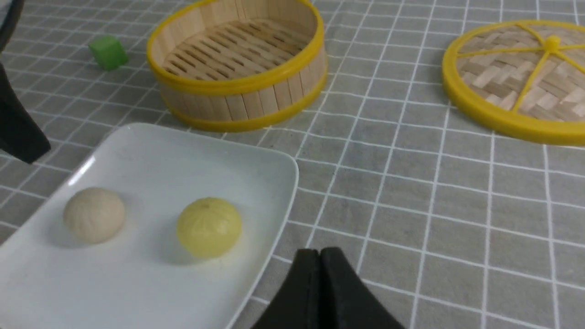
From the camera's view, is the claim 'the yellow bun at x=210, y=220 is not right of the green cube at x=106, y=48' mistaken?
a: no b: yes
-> b
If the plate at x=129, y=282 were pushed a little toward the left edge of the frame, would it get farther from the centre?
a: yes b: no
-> a
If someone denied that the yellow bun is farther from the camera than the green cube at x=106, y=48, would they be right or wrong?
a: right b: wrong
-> a
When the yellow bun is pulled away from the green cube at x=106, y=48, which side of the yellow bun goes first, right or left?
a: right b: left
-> a
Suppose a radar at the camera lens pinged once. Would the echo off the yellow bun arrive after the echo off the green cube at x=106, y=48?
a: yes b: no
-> b
